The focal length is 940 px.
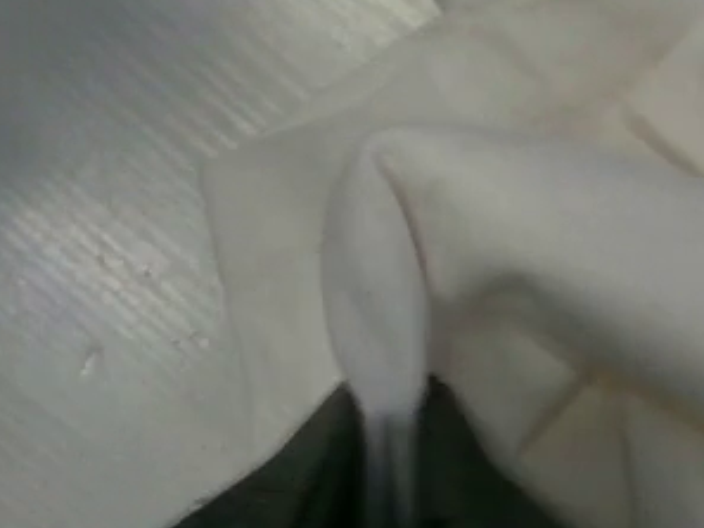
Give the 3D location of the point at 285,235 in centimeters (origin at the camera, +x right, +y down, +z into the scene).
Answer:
(-1.4, -0.6, 20.7)

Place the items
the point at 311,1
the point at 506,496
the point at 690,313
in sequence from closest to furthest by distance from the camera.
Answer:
the point at 506,496 → the point at 690,313 → the point at 311,1

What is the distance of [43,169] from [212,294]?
0.05m

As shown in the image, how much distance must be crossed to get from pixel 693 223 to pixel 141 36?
123 mm

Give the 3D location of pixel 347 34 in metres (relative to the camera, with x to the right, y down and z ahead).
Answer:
(-0.001, -0.050, 0.204)

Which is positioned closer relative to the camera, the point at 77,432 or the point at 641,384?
the point at 641,384

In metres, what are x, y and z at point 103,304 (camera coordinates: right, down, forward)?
(-0.055, 0.009, 0.213)

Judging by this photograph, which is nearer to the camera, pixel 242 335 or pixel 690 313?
pixel 690 313

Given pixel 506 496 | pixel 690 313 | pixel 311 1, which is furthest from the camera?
pixel 311 1

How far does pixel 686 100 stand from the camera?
7.22 inches

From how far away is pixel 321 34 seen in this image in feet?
0.67

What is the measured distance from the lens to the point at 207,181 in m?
0.21

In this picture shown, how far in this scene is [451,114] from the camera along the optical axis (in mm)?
197

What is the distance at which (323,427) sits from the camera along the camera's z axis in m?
0.12

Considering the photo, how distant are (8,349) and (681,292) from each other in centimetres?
14.7

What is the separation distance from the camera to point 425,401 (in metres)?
0.13

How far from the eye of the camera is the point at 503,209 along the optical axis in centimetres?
16.3

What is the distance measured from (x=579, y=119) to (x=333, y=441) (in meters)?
0.11

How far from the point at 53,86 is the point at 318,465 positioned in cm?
13.7

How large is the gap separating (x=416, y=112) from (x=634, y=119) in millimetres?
46

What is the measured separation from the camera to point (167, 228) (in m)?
0.21

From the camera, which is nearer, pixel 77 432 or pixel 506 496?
pixel 506 496

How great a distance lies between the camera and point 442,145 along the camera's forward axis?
0.540ft
